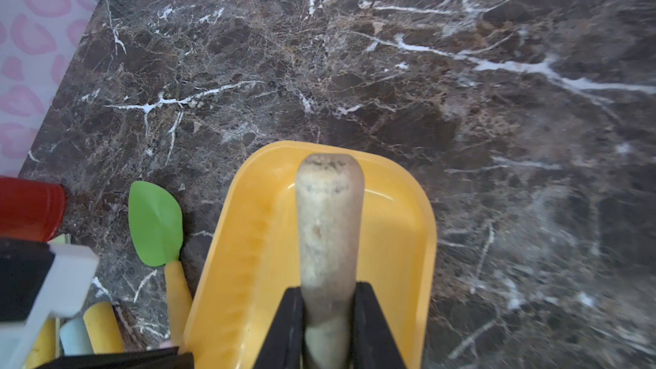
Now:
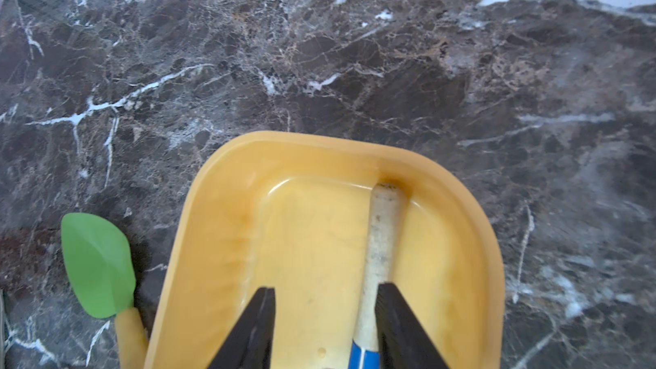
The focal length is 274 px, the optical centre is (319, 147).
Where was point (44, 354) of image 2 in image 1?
[100, 289]
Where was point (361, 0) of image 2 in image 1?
[386, 51]
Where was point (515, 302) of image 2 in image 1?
[472, 293]
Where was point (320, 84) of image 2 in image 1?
[346, 110]
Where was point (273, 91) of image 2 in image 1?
[309, 110]
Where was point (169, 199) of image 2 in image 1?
[217, 181]
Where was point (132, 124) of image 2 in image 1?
[193, 118]
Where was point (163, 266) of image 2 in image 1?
[206, 233]
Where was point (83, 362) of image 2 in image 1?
[131, 299]
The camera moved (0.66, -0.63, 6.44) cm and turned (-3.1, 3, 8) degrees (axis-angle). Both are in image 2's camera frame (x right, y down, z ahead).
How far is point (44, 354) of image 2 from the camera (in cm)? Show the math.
In image 1: (100, 289)
Lens distortion: small, but non-square pixels can throw off triangulation
Depth by eye ≈ 26.7 cm
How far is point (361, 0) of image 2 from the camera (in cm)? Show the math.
In image 1: (386, 51)
Lens distortion: small, but non-square pixels can throw off triangulation
Depth by eye ≈ 22.6 cm
